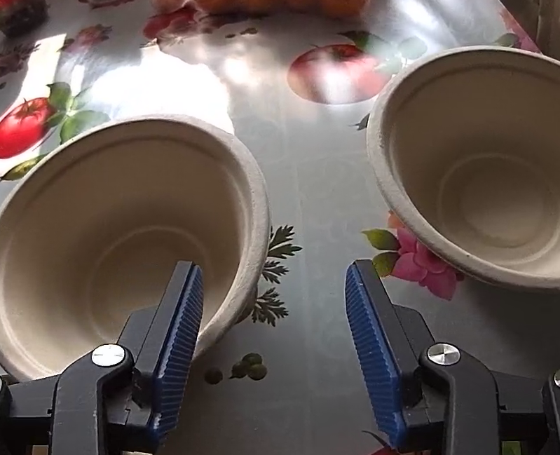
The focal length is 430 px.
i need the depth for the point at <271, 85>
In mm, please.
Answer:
around 267 mm
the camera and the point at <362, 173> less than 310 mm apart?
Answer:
yes
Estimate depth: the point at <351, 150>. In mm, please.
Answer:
around 227 mm
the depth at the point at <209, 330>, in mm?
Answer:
around 127 mm
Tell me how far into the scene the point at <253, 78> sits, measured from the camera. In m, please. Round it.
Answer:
around 0.27 m
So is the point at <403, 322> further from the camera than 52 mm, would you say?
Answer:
yes
